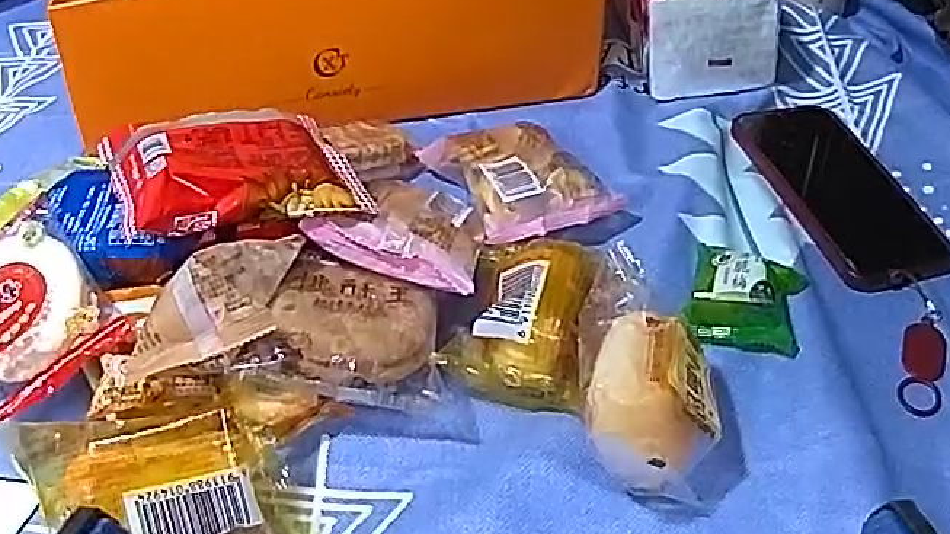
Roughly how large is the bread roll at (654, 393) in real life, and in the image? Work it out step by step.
True size ≈ 7.3 cm
Endpoints: (645, 495), (661, 315)
Size in pixels = √((661 − 645)² + (495 − 315)²) = 181 px
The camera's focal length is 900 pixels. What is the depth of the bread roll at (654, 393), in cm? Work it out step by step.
Distance = focal length × true size / size in pixels = 900 × 7.3 / 181 = 36.3 cm
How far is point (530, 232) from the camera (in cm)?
44.6
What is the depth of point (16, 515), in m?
0.343
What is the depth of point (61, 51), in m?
0.459
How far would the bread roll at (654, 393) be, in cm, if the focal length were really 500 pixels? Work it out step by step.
Distance = focal length × true size / size in pixels = 500 × 7.3 / 181 = 20.2 cm
